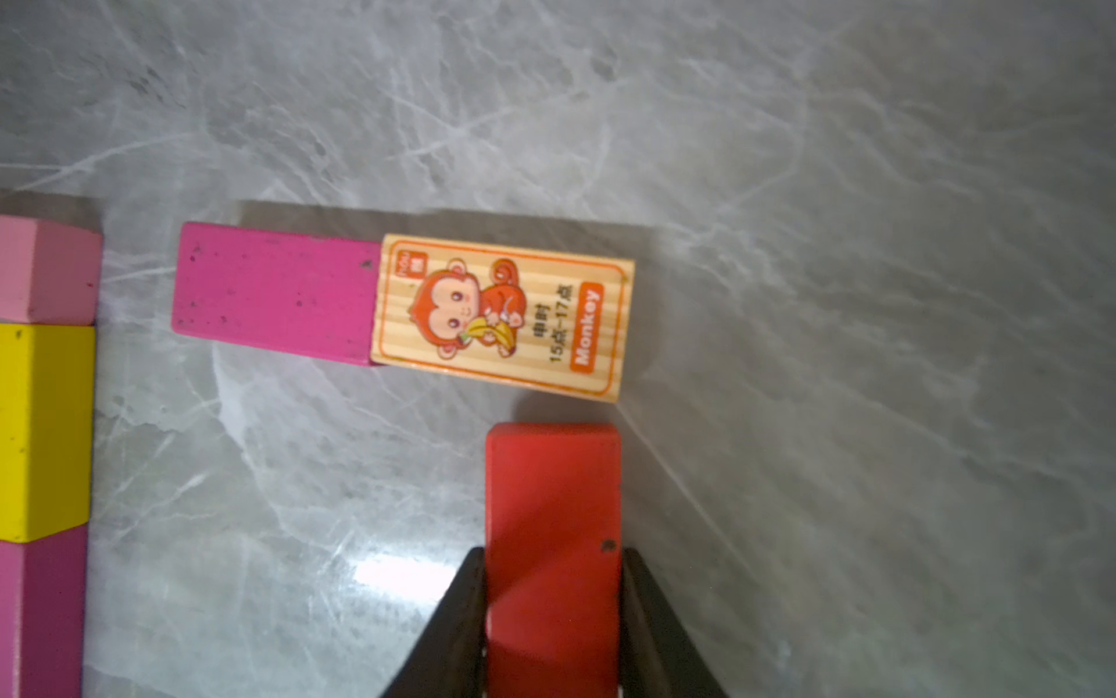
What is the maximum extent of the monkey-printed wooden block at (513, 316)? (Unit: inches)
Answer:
2.3 inches
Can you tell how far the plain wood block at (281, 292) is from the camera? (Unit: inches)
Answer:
3.9 inches
